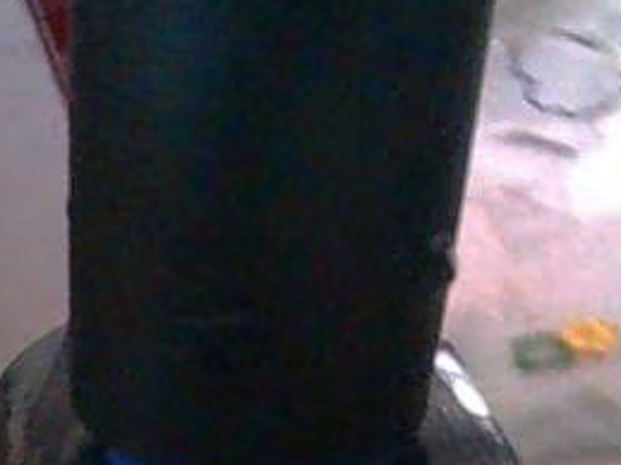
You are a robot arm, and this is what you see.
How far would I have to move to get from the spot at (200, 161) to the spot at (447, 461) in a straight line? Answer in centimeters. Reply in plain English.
The distance separating the spot at (200, 161) and the spot at (447, 461) is roughly 3 centimeters.
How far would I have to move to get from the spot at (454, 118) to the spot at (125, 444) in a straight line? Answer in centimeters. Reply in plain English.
The distance separating the spot at (454, 118) and the spot at (125, 444) is roughly 3 centimeters.
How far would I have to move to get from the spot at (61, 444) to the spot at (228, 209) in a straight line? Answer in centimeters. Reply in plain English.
The distance separating the spot at (61, 444) and the spot at (228, 209) is roughly 2 centimeters.
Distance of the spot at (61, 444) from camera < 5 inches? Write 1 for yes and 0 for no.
1
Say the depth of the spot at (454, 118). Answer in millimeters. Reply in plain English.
The camera sees the spot at (454, 118) at a depth of 60 millimeters.
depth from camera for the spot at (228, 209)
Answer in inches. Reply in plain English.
From the viewpoint of this photo, the spot at (228, 209) is 2 inches away.
